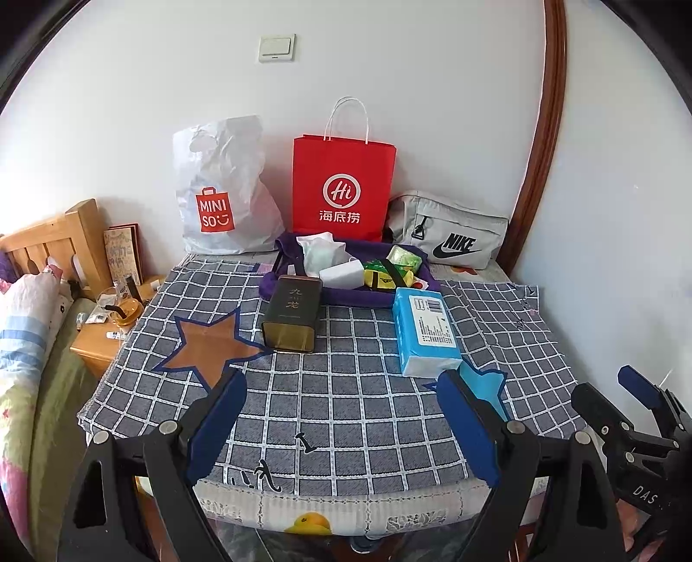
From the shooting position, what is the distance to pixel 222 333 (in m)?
0.415

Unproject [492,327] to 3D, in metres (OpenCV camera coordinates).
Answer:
(0.319, 0.057, 0.498)

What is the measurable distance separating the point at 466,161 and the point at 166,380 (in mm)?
873

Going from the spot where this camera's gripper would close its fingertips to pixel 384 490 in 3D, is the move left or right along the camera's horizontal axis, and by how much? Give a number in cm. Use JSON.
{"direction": "right", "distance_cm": 5.0}

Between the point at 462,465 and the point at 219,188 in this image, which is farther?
the point at 219,188

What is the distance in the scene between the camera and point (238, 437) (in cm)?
28.8

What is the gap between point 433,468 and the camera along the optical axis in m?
0.277

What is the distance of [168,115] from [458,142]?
81.8 cm

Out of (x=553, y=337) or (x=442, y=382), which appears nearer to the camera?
(x=442, y=382)

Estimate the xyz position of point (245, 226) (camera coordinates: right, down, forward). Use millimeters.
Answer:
(-208, -160, 534)

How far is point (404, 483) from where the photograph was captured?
0.850 ft

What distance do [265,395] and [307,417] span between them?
0.211 ft

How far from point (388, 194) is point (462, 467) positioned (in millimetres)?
562

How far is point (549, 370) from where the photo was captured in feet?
1.348

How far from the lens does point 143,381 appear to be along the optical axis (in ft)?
1.006

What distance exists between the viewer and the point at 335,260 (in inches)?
21.81

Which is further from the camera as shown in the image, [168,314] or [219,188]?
[219,188]

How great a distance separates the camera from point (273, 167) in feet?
2.048

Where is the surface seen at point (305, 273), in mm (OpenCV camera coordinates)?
(-75, -56, 536)

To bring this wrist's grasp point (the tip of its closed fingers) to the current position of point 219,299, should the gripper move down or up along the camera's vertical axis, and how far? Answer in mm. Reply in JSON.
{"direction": "up", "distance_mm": 37}

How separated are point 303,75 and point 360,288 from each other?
54.6 cm

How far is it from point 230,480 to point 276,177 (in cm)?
67.6

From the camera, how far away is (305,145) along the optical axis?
0.501m

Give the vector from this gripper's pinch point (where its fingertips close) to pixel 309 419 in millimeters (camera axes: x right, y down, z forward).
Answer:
(-42, 122, 193)

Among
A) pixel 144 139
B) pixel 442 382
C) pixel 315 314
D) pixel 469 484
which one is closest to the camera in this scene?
pixel 442 382

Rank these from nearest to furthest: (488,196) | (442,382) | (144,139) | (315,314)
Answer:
(442,382) → (315,314) → (144,139) → (488,196)

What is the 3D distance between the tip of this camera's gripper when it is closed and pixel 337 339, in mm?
310
